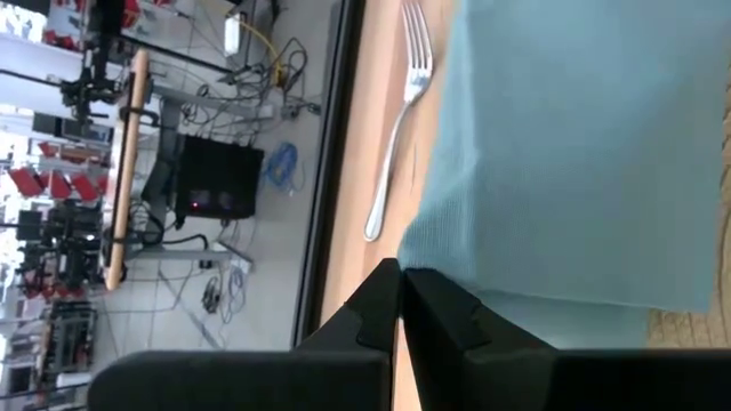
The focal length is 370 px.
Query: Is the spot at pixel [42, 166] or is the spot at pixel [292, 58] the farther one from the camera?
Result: the spot at pixel [42, 166]
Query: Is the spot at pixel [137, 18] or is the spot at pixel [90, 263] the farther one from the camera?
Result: the spot at pixel [137, 18]
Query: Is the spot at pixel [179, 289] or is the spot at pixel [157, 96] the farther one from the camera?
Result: the spot at pixel [179, 289]
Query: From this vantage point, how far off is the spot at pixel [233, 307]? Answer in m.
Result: 2.55 m
